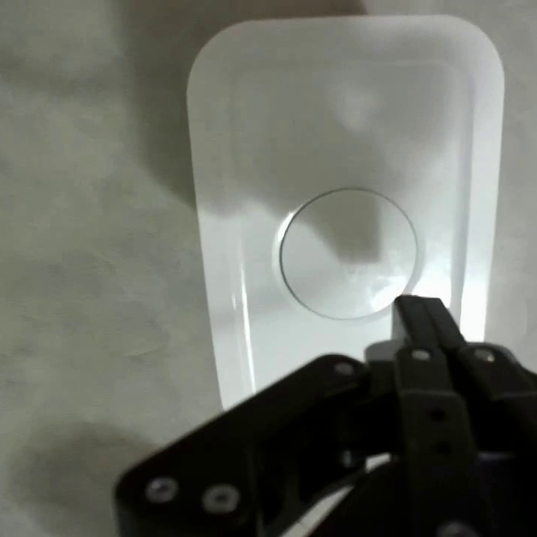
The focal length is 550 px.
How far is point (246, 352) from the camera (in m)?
0.21
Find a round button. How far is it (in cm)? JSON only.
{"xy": [349, 243], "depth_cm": 20.0}
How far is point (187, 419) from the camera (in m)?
0.42
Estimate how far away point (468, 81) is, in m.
0.18
